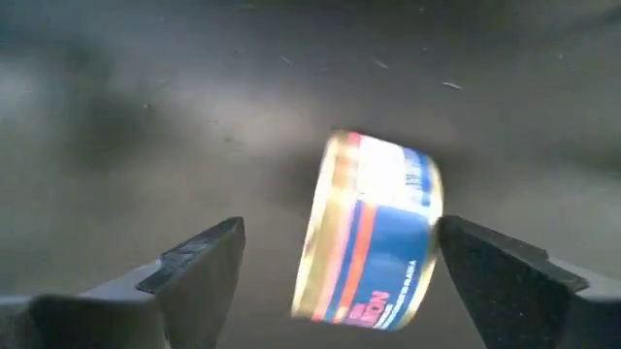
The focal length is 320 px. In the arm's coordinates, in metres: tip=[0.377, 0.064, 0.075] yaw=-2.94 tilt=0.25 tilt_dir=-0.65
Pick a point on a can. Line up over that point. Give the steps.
Can: at (374, 237)
Where the gripper would land: (345, 228)
Error right in the image ≈ 0.009 m
Error up in the image ≈ -0.002 m
Image right, in the arm's axes = (cos(yaw), sin(yaw)) = (cos(-2.94), sin(-2.94)) = (-0.980, -0.200)
Image up, in the arm's axes = (-sin(yaw), cos(yaw)) = (0.200, -0.980)
Move = error right × image right + error up × image up = 0.009 × (-0.980, -0.200) + (-0.002) × (0.200, -0.980) = (-0.009, 0.000) m
Target = tip + move = (0.377, 0.064) + (-0.009, 0.000) = (0.368, 0.064) m
Length of the move = √((-0.009)² + 0.000²) = 0.009 m
Already lined up (within 0.02 m)? 0.009 < 0.02, so yes
